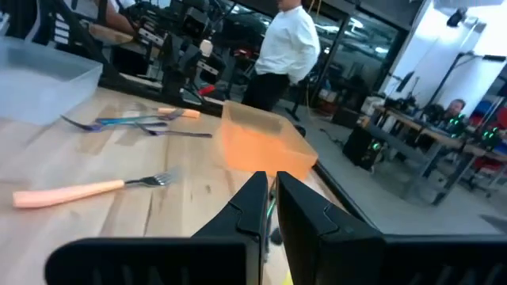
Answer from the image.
<question>Going to the dark fork at (x=154, y=133) and then back again, does the gripper move leftward first, in the camera's view?
a: no
b: yes</question>
<answer>b</answer>
<question>Which one, the dark fork at (x=154, y=133) or the orange handle at (x=28, y=199), is not the rightmost of the two?
a: the dark fork
b: the orange handle</question>
<answer>b</answer>
